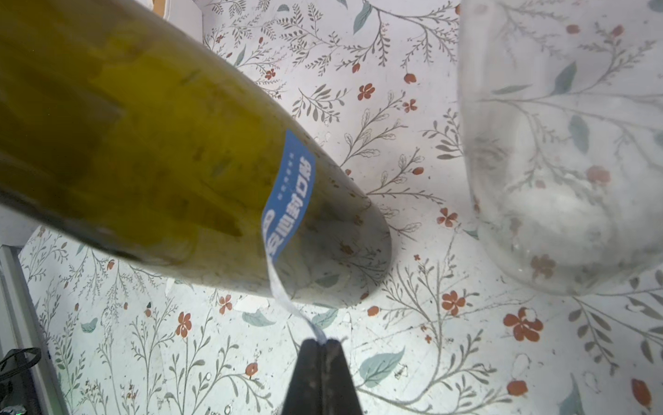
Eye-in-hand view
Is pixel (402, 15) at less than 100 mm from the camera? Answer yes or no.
No.
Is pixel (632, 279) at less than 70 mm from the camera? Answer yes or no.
No.
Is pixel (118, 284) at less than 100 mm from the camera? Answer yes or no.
No.
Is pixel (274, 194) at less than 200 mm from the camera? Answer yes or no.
Yes.
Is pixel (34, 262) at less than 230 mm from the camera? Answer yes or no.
No.
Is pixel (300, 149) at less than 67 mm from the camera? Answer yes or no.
No.
